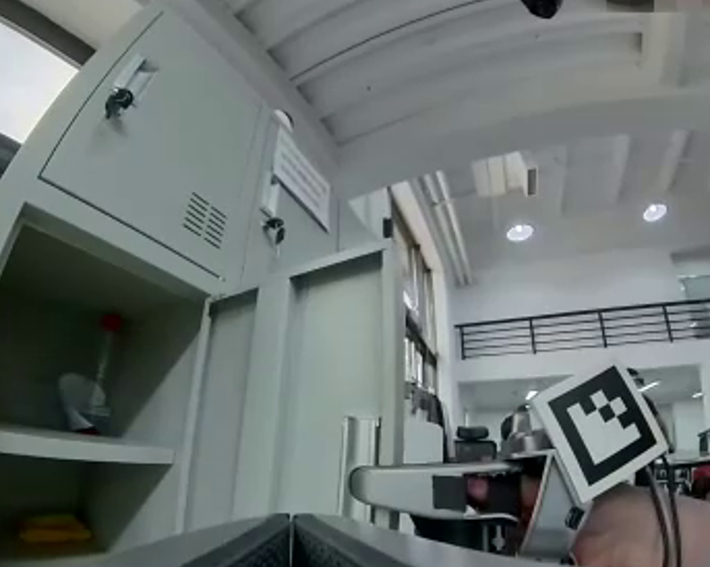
depth at the open locker at (61, 373) - 39.0cm
Euclidean distance the open locker at (61, 373) to the surface at (454, 131) - 188.5cm
the surface at (85, 239) observed depth - 25.3cm
